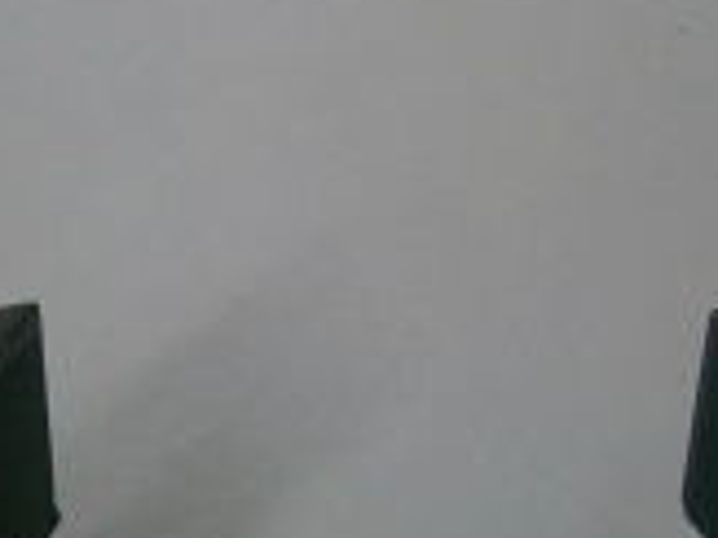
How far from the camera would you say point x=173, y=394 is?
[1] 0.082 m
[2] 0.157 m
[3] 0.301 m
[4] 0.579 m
2
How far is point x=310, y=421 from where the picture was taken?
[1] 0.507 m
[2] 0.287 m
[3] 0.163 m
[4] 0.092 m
3
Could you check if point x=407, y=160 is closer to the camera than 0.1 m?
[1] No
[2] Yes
1
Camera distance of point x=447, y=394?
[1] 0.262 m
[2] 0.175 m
2
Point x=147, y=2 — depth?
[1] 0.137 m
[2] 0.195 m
2
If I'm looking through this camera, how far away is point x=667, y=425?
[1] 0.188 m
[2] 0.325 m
1
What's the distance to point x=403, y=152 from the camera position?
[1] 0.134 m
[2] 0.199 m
2
